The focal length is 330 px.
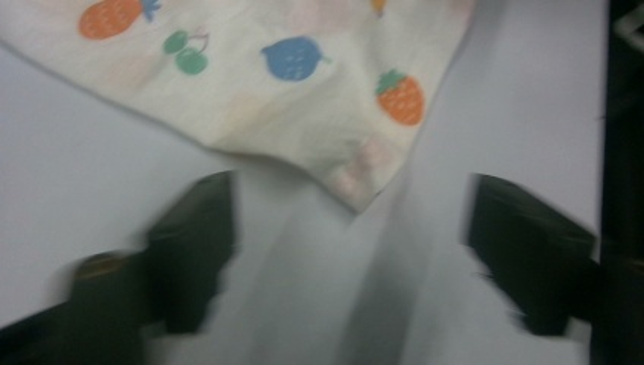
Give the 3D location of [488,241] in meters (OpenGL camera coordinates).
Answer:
(0.040, -0.014, -0.079)

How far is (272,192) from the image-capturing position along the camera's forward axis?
13.4cm

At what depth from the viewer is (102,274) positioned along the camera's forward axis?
2.23 inches

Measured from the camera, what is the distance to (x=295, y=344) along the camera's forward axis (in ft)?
0.360

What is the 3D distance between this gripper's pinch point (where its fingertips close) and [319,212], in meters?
0.021

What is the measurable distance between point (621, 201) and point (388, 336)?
0.136 meters

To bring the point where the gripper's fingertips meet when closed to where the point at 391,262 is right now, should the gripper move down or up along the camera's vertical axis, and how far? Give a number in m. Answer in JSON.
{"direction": "down", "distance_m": 0.023}

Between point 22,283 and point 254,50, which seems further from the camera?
point 254,50

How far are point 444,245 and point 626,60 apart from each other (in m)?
0.239

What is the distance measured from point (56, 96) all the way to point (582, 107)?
256mm

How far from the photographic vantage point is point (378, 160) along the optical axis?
0.145m

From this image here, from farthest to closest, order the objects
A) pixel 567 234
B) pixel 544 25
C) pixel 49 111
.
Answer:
pixel 544 25 → pixel 49 111 → pixel 567 234

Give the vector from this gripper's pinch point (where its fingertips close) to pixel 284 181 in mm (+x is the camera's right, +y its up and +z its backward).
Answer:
(-25, 8, -23)

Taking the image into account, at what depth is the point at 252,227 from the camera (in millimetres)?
126

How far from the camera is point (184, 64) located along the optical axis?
0.159m

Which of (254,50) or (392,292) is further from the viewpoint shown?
(254,50)

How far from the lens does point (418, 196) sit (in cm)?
13.9

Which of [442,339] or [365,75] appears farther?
[365,75]

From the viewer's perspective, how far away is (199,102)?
0.150m

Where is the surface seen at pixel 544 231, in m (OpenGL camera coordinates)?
(0.044, -0.010, -0.064)

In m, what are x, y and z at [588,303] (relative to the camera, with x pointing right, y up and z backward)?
(0.049, -0.022, -0.060)

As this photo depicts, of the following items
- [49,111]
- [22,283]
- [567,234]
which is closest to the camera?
[567,234]

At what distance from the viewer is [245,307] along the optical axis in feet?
0.372

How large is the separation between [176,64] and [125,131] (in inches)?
1.66

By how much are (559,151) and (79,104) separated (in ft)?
0.728

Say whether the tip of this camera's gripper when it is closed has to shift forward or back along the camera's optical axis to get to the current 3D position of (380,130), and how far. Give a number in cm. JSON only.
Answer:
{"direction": "forward", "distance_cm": 3.9}

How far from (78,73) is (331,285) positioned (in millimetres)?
149
